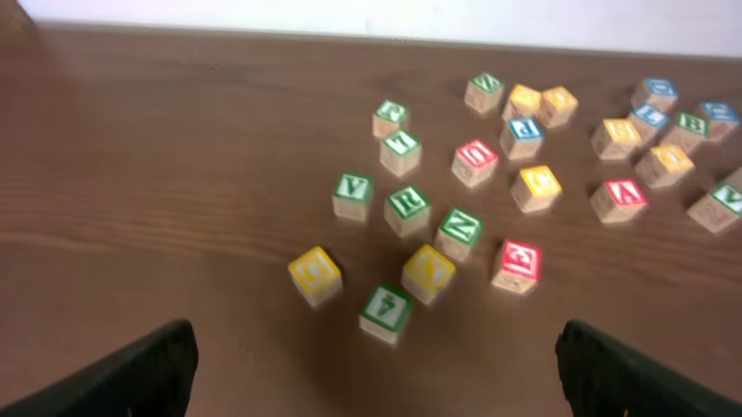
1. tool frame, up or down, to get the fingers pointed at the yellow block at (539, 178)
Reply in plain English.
It's down in the gripper's frame.
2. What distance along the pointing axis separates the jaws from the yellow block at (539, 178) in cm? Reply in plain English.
Looks like 25.4 cm.
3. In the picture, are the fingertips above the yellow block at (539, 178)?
No.
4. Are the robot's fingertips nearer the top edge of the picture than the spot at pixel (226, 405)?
Yes.
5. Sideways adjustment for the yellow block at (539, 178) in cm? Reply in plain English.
Approximately 15.4 cm right.
